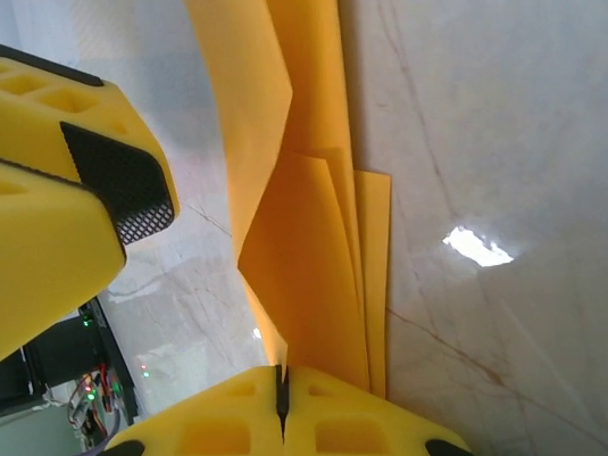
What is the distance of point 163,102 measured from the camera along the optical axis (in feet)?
0.473

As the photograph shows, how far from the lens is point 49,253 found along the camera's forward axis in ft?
0.207

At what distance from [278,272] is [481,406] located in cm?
4.4

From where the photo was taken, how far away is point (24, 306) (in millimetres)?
63

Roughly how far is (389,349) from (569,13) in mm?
55

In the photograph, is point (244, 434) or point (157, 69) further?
point (157, 69)

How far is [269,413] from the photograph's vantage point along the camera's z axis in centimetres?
7.0

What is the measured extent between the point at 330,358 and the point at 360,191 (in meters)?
0.034

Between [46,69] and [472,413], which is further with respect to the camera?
[46,69]

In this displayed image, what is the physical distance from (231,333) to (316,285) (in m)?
0.067

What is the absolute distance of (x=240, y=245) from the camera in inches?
4.02

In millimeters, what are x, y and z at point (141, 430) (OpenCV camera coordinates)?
(-24, 30, 65)

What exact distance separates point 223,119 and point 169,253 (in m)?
0.095

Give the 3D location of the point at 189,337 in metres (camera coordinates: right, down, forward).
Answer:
(-0.049, 0.046, 0.188)

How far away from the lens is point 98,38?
19.8cm

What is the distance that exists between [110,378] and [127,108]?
0.420 metres

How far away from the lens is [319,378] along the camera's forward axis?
0.083m

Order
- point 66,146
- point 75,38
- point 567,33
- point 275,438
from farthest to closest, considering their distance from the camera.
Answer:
point 75,38
point 66,146
point 275,438
point 567,33

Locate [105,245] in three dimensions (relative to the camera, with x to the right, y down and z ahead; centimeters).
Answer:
(-3.1, 0.3, 6.8)

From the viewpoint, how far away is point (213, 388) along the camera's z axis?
7.9 centimetres

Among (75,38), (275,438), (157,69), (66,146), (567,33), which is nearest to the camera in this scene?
(567,33)

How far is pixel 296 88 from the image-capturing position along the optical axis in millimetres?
76
